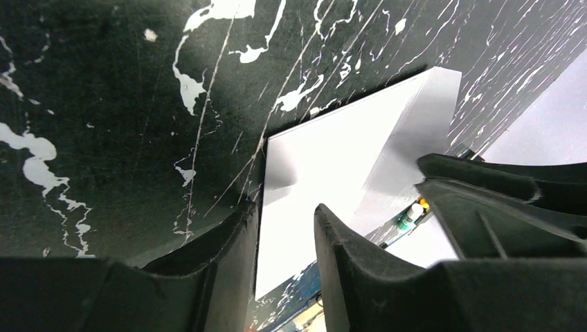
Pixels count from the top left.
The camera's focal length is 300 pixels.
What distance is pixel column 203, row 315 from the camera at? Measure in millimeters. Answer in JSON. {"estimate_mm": 62}
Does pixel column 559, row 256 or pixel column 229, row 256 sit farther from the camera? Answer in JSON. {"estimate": "pixel column 559, row 256"}
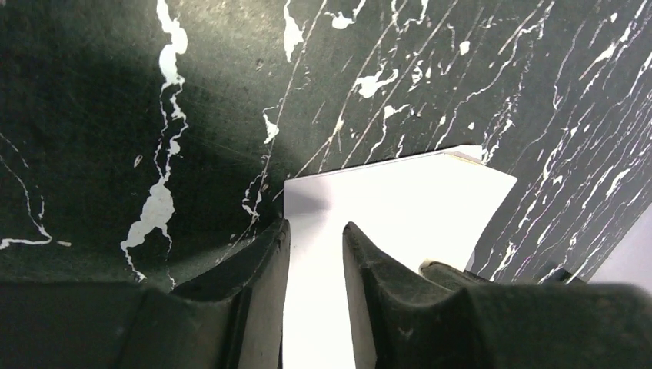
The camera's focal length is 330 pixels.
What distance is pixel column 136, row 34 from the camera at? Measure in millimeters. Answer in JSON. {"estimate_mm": 92}
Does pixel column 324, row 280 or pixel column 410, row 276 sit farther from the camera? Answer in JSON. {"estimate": "pixel column 324, row 280"}
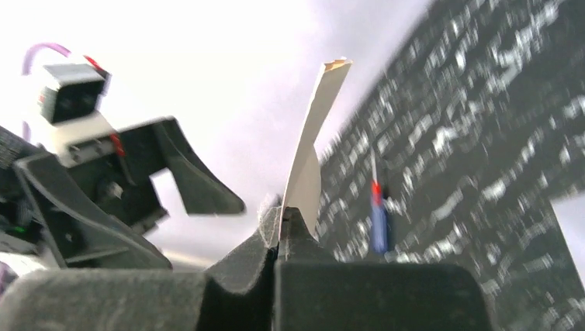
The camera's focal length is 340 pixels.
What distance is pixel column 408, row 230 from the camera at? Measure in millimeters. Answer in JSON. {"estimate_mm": 500}
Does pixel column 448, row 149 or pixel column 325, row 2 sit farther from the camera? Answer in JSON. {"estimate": "pixel column 325, row 2"}
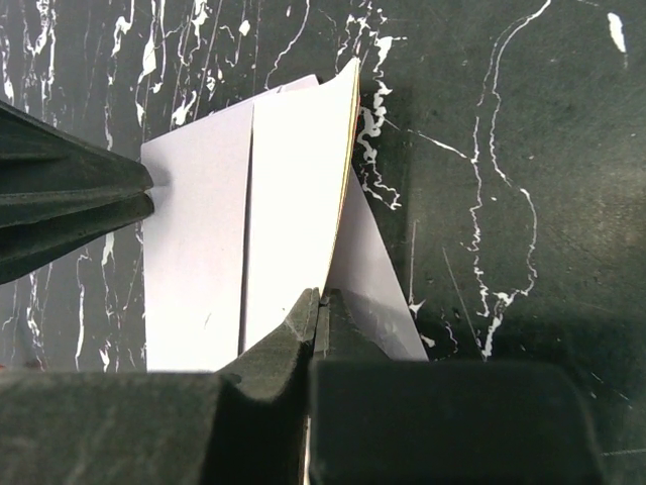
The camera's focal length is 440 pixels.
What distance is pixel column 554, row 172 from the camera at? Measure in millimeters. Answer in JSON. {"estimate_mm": 109}
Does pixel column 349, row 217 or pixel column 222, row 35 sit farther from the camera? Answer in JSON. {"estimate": "pixel column 222, row 35"}
